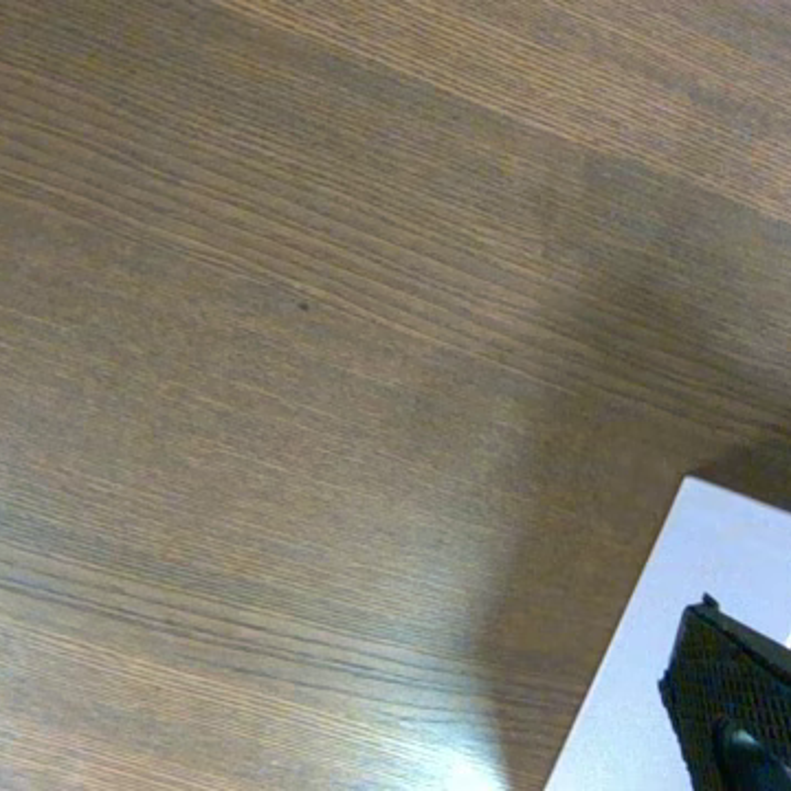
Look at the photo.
Input: On which side, left or right, of the fingers is the box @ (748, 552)?
Output: Right
Input: How far must I push the gripper forward so the fingertips line up with the box?
Output: 150 millimetres
